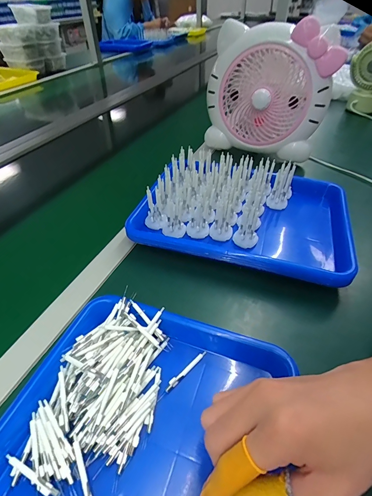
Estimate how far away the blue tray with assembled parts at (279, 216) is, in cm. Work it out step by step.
Edges: (127, 218), (357, 270)
Physical size: about 38.1 cm
Size in the image = sqrt((357 - 127)^2 + (270 - 218)^2) = 236 px
Focal length: about 290 px
Depth = focal length * physical size / size in the image = 290 * 38.1 / 236 = 46.8 cm
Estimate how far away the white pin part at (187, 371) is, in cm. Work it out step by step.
Edges: (165, 390), (205, 351)
Physical size: about 6.0 cm
Size in the image = sqrt((205 - 165)^2 + (390 - 351)^2) = 56 px
Depth = focal length * physical size / size in the image = 290 * 6.0 / 56 = 31.1 cm
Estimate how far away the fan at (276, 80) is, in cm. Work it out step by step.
Edges: (280, 22), (280, 161)
Physical size: about 29.3 cm
Size in the image = 161 - 22 = 139 px
Depth = focal length * physical size / size in the image = 290 * 29.3 / 139 = 61.1 cm
